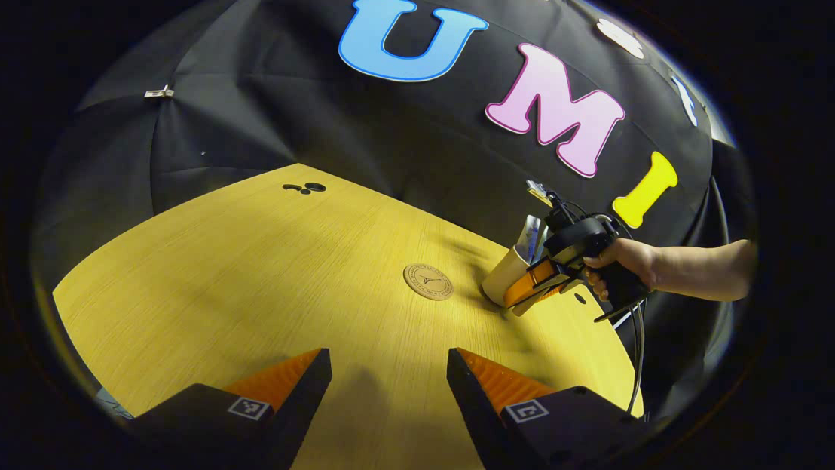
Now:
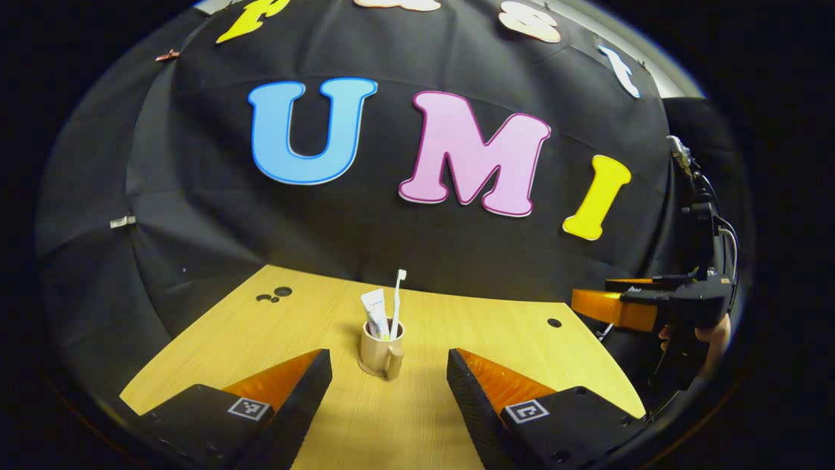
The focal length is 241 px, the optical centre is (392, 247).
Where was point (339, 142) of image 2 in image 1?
[438, 53]
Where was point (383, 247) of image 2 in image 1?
[443, 163]
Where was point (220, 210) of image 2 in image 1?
[272, 94]
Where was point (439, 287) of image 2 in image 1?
[482, 222]
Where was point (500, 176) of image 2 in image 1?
[577, 133]
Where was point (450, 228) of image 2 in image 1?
[519, 164]
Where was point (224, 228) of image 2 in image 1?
[268, 113]
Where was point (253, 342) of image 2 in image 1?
[270, 228]
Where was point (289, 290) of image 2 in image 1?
[322, 187]
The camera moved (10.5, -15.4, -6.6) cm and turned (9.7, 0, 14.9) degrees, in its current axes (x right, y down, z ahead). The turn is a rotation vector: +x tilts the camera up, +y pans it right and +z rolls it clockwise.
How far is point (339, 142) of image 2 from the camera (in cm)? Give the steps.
In image 1: (438, 53)
Lens distortion: too large to triangulate
Estimated depth ≈ 50.5 cm
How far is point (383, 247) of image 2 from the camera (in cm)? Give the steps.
In image 1: (443, 163)
Lens distortion: too large to triangulate
Estimated depth ≈ 65.5 cm
